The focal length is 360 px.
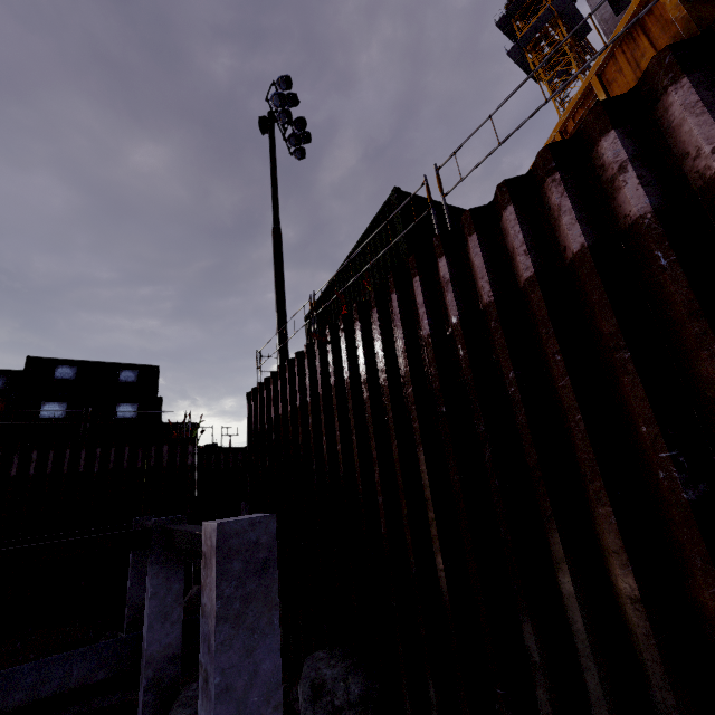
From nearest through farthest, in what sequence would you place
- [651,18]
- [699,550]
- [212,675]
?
[699,550], [212,675], [651,18]

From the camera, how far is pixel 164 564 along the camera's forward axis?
7145mm

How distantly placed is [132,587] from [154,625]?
16.4ft

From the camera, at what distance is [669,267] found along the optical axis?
2713mm

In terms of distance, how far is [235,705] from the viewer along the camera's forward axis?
3102 millimetres

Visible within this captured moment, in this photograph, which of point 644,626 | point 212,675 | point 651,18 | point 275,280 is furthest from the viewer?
point 275,280

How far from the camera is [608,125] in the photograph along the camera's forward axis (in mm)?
3164

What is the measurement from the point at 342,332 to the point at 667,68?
4.99 meters

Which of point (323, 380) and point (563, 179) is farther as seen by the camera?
point (323, 380)

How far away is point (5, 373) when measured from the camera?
64.7 ft

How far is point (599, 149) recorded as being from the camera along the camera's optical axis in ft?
10.7

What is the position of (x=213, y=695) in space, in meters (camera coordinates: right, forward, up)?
(-1.23, 3.06, -2.89)

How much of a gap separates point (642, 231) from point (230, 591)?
4777 mm

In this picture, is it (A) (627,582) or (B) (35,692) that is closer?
(A) (627,582)

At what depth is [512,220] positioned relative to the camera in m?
3.87

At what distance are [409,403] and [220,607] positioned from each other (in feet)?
10.3

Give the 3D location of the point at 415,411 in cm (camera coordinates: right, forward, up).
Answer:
(78, 482, -73)

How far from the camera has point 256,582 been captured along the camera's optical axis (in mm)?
3510

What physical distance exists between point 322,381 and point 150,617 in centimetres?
549

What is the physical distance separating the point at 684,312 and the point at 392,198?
585 centimetres

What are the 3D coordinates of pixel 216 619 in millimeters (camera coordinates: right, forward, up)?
(-1278, 3232, -2369)

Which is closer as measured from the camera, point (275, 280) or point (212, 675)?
point (212, 675)

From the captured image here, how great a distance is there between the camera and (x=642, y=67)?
13.2 feet
